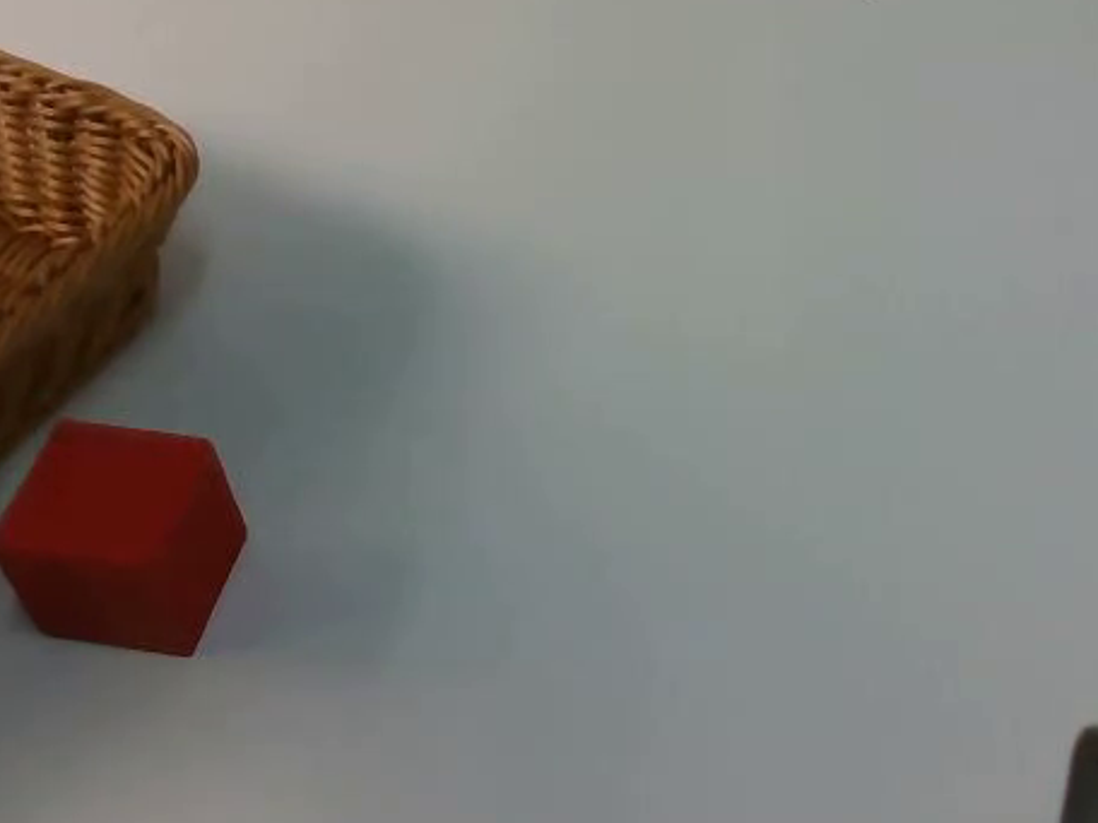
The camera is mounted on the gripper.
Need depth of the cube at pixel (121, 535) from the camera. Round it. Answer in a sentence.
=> The camera is separated from the cube at pixel (121, 535) by 42cm.
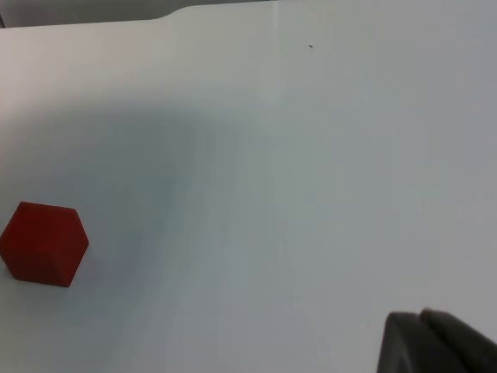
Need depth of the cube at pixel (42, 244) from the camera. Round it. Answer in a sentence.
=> The camera is separated from the cube at pixel (42, 244) by 42cm.
